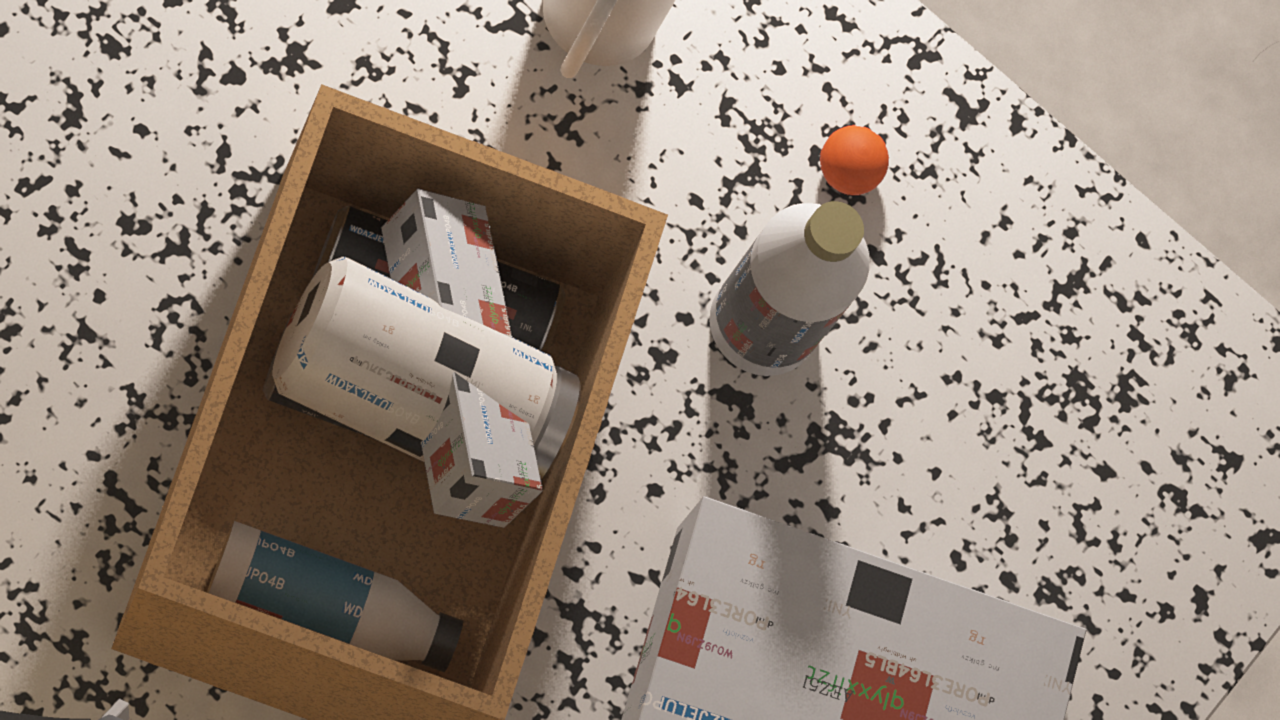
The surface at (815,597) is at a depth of 7.8 ft.
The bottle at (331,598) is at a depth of 7.7 ft.
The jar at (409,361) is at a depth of 7.5 ft.
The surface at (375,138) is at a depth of 7.8 ft.
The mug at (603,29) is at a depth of 8.2 ft.
